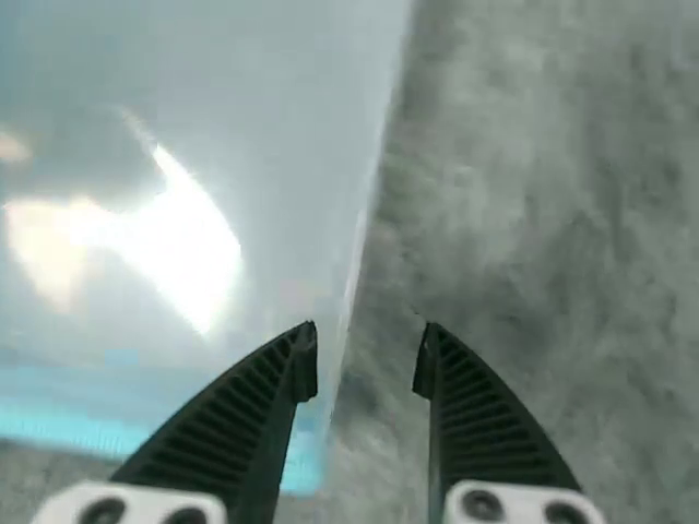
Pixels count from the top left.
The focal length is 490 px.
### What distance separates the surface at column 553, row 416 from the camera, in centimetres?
It's about 16.5cm away.

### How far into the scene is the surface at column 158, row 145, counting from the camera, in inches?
Looks like 5.7in.

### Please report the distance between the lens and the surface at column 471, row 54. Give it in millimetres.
It's 145mm away.

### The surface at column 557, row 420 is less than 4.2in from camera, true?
no

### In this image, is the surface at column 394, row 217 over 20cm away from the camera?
no

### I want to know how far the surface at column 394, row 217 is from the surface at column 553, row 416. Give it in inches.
3.4in

